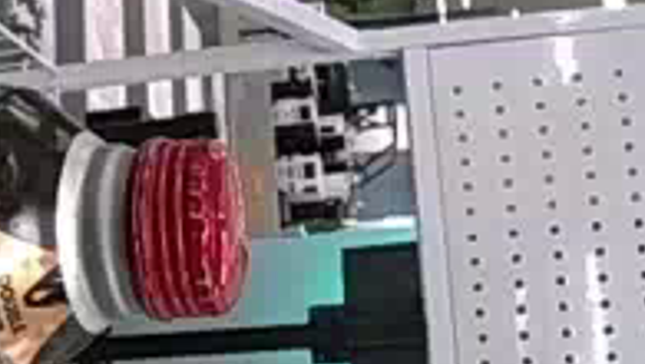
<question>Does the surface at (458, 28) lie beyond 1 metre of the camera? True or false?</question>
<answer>False</answer>
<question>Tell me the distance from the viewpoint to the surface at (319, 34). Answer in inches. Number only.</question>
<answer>18.0</answer>
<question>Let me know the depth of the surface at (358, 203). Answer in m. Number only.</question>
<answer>8.588</answer>
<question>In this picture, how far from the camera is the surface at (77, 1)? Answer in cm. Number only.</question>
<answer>326.9</answer>
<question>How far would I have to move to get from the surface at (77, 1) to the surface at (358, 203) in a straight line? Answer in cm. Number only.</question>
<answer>564.4</answer>
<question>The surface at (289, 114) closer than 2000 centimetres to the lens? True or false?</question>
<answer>True</answer>
